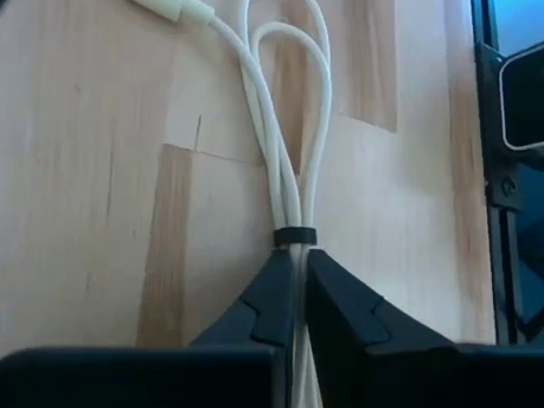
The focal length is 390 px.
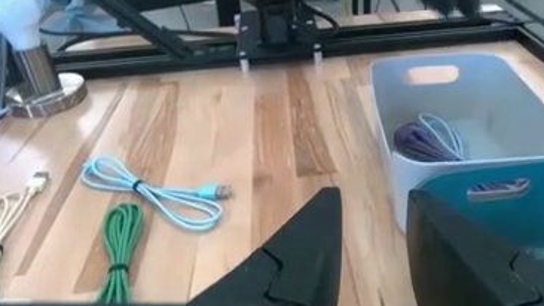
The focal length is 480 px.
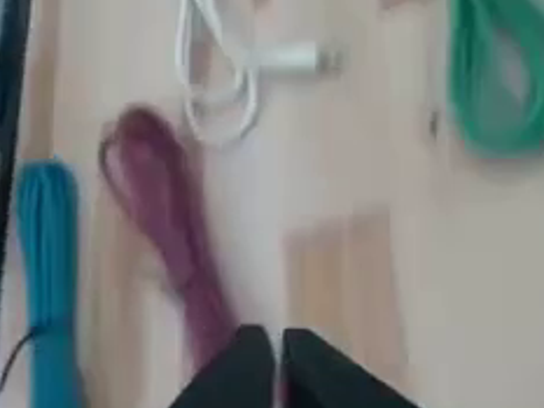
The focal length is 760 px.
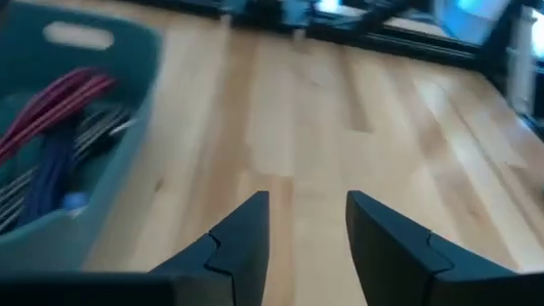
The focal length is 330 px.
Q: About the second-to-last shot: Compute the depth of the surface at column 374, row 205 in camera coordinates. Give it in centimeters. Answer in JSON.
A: {"estimate_cm": 25.2}
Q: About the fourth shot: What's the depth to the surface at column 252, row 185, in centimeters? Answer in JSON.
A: {"estimate_cm": 26.7}
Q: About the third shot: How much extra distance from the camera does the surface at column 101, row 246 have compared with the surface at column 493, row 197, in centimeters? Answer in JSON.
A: {"estimate_cm": 7.6}
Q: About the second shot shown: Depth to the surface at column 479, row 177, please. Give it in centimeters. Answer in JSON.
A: {"estimate_cm": 32.2}
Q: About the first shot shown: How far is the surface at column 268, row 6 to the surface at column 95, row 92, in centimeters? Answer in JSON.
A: {"estimate_cm": 6.1}
